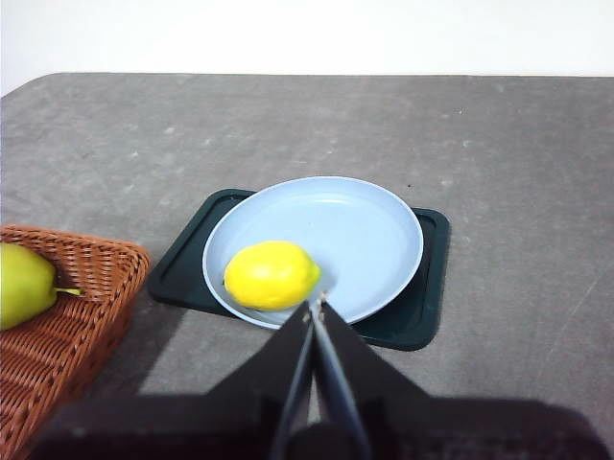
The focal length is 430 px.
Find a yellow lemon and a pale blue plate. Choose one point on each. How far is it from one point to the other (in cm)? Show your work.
Yellow lemon: pixel (271, 274), depth: about 33.6 cm
Pale blue plate: pixel (365, 231), depth: about 42.1 cm
Difference in the image plane: about 9.0 cm
Depth difference = 42.1 - 33.6 = 8.5 cm
Straight-line distance = sqrt(difference in the image plane^2 + depth difference^2) = sqrt(9.0^2 + 8.5^2) = 12.4 cm
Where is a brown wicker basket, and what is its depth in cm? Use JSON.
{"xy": [67, 327], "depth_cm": 38.8}
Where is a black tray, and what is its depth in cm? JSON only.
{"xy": [422, 317], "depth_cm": 34.6}
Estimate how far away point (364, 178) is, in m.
0.508
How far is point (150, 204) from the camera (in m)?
0.522
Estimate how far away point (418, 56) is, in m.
0.680
